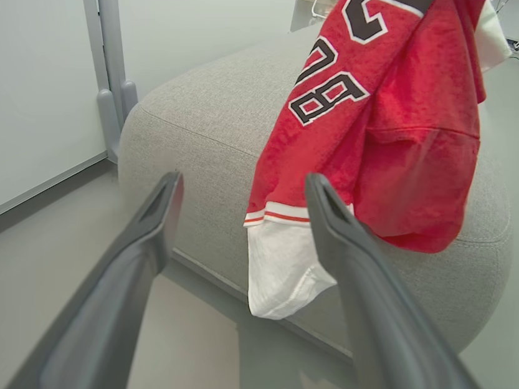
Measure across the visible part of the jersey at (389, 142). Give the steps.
True size ≈ 14.4 cm
Endpoints: (280, 111), (475, 167)
Size in pixels = √((475 − 280)² + (167 − 111)²) = 203 px
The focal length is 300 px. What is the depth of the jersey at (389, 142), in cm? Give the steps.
Distance from the camera = focal length × true size ÷ size in pixels = 300 × 14.4 ÷ 203 = 21.3 cm
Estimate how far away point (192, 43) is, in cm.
88.5
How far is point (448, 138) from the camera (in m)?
0.195
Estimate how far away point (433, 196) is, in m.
0.221
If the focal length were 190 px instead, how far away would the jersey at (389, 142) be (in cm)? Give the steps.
Distance from the camera = focal length × true size ÷ size in pixels = 190 × 14.4 ÷ 203 = 13.5 cm
